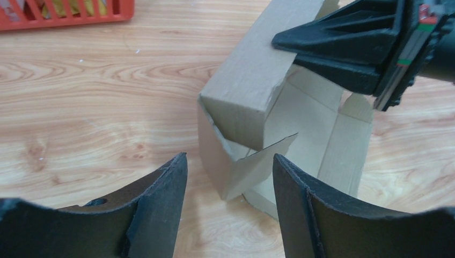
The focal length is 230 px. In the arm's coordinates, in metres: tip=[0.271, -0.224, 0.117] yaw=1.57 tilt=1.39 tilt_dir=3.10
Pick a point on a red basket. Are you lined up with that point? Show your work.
Red basket: pixel (27, 13)
Spot straight below the gripper: (225, 163)
Error right in the image: about -0.205 m
Error up in the image: about 0.168 m
Image right, in the arm's axes = (cos(yaw), sin(yaw)) = (cos(1.57), sin(1.57)) = (0.001, 1.000)
Image up, in the arm's axes = (-sin(yaw), cos(yaw)) = (-1.000, 0.001)
Move = error right * image right + error up * image up = -0.205 * (0.001, 1.000) + 0.168 * (-1.000, 0.001) = (-0.168, -0.205) m
Target = tip + move = (0.271, -0.224) + (-0.168, -0.205) = (0.103, -0.429) m
Length of the move = sqrt((-0.168)^2 + (-0.205)^2) = 0.265 m
Lined up (within 0.02 m)? 0.265 >= 0.02, so no
